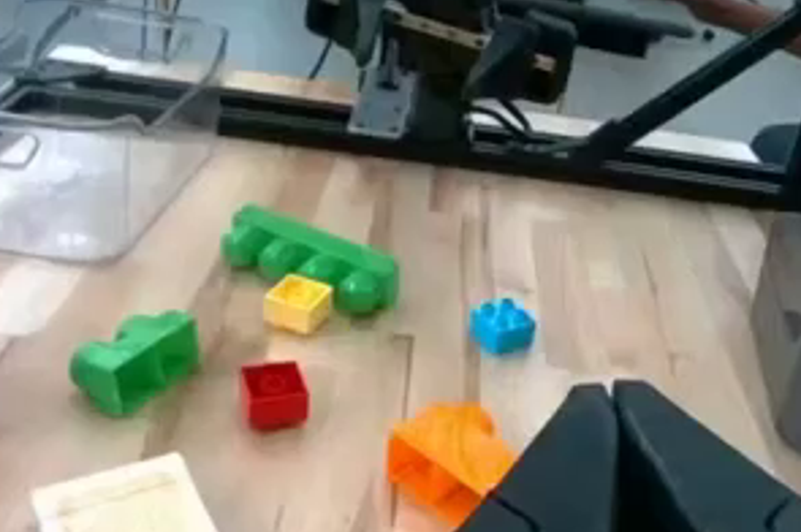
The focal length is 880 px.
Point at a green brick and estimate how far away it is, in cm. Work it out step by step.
Pixel: (272, 242)
Edge pixels: (232, 230), (394, 294)
Apparent size = √((394 − 232)² + (294 − 230)²) = 174 px
Real size ≈ 12.4 cm
Depth = focal length × real size / apparent size = 880 × 12.4 / 174 = 62.7 cm
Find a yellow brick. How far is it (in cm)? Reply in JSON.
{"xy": [297, 299], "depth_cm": 55.2}
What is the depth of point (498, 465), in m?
0.44
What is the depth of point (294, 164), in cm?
76.5
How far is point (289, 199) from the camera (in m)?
0.71
